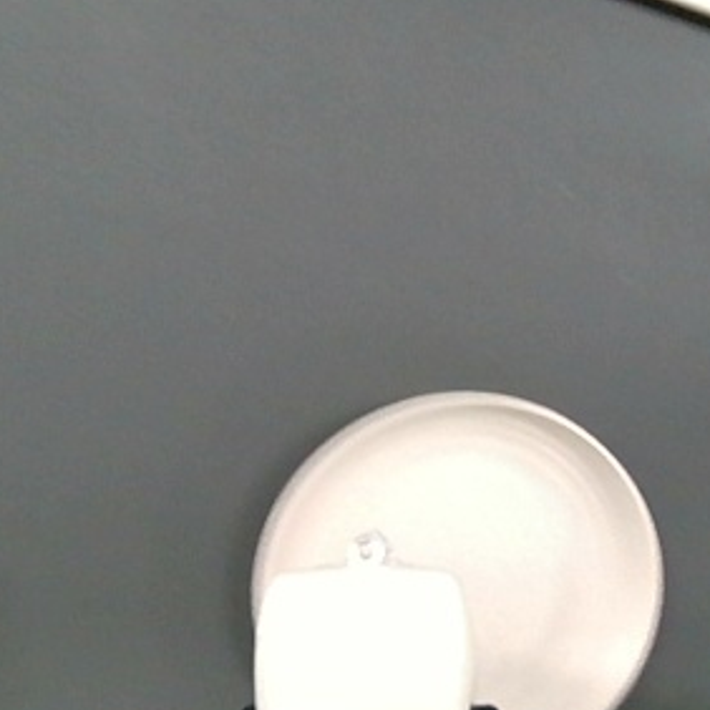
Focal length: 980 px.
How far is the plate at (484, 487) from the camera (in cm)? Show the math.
Physical span ≈ 19.9 cm
Edge pixels: (313, 455), (646, 660)
Span in pixels = √((646 - 313)² + (660 - 455)²) = 391 px
Distance from the camera = focal length · physical span / span in pixels = 980 · 19.9 / 391 = 49.9 cm
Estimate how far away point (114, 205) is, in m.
0.44
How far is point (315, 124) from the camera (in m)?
0.45
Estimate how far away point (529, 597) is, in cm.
49.8
